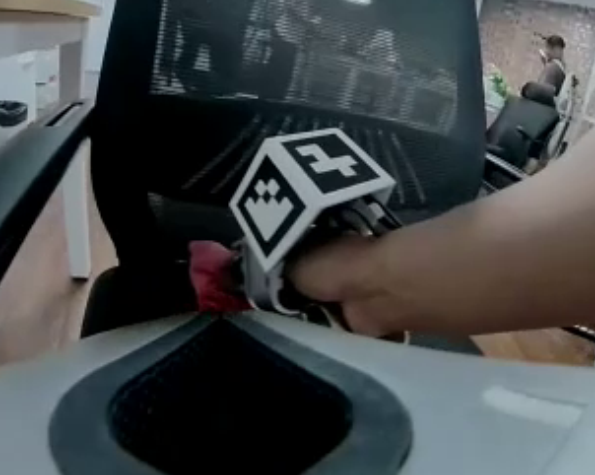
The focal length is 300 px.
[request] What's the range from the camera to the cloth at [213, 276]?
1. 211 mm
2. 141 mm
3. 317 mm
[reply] 3.
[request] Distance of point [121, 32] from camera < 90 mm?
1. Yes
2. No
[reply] 2.
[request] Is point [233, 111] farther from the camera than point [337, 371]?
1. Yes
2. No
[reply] 1.
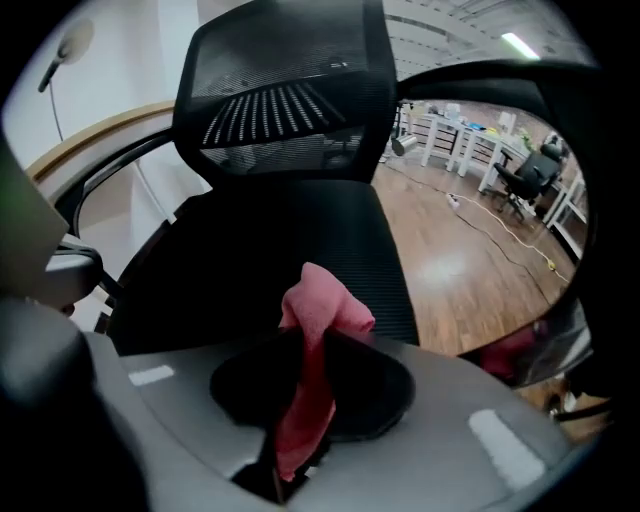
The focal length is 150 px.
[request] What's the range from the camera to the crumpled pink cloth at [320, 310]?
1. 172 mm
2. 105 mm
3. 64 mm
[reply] 2.
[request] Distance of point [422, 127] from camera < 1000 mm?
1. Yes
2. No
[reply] 2.
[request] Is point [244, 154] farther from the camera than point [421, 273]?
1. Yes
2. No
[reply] 2.
